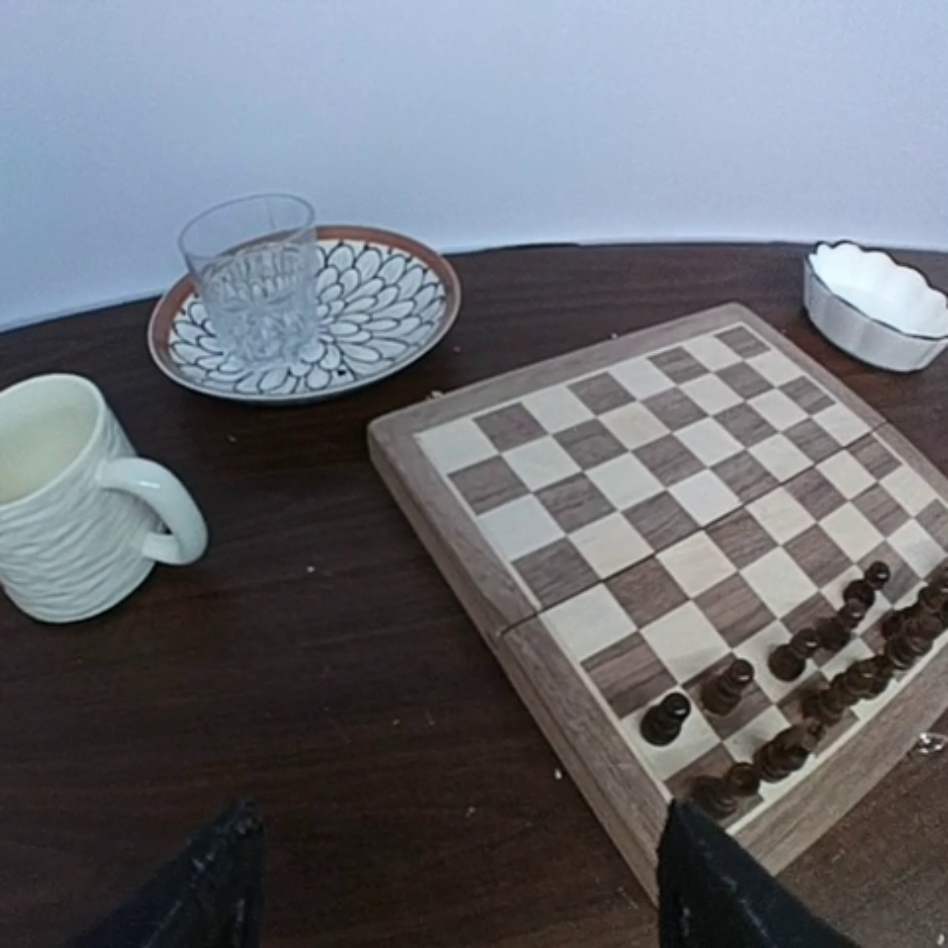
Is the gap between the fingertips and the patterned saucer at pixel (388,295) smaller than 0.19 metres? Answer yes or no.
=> no
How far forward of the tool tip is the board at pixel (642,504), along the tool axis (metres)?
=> 0.224 metres
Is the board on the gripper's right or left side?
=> right
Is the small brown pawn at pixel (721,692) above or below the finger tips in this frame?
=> above
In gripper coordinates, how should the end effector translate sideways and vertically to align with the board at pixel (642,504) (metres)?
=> right 0.088 metres / down 0.048 metres
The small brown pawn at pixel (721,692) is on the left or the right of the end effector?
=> right
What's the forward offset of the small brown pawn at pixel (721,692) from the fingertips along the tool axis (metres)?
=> 0.122 metres
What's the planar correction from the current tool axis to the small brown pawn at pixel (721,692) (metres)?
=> right 0.101 metres / down 0.081 metres
